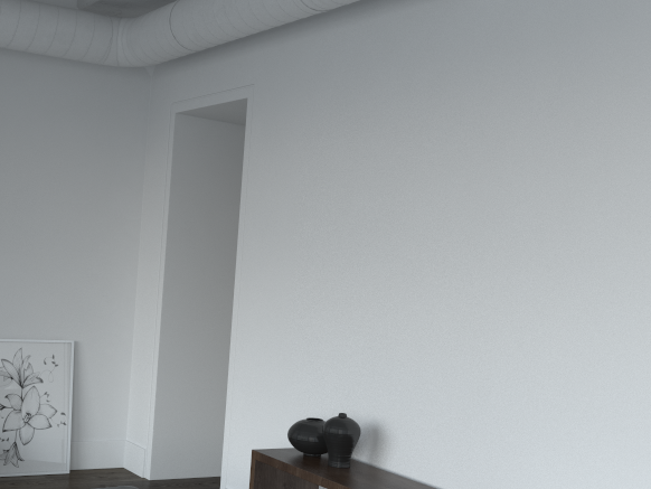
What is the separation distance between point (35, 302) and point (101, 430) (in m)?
1.01

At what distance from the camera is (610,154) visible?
3620mm

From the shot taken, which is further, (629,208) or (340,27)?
(340,27)

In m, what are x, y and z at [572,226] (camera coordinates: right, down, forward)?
(0.89, -0.06, 3.73)

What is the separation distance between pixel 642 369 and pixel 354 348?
160 centimetres

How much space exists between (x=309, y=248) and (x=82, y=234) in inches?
84.2

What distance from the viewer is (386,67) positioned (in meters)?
4.70

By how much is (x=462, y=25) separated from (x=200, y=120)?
273 cm

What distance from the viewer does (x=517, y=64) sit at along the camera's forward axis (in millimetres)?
4018

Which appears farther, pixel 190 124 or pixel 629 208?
pixel 190 124

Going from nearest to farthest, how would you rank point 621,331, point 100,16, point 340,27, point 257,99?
point 621,331 → point 340,27 → point 257,99 → point 100,16

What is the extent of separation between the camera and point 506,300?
13.0 feet

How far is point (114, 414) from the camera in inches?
265

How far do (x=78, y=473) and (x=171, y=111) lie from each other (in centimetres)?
250

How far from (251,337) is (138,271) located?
1.61 m

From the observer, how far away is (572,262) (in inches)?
146

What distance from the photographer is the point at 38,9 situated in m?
5.91

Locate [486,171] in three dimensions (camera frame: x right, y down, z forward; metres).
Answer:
(0.65, -0.29, 4.12)

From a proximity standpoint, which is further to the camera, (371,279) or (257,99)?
(257,99)

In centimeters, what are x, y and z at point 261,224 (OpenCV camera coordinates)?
(-36, -11, 552)

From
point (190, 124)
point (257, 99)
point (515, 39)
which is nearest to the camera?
point (515, 39)

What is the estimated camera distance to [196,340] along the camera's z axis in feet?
21.8

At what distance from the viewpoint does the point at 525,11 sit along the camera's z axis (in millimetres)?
4006
